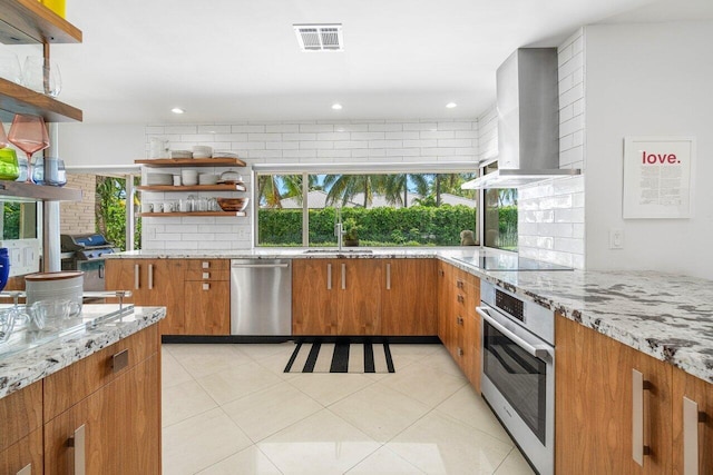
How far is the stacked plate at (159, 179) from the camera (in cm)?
390.6
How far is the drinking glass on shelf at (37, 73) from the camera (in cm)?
109.7
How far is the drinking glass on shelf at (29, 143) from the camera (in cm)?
105.5
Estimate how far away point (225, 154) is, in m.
3.900
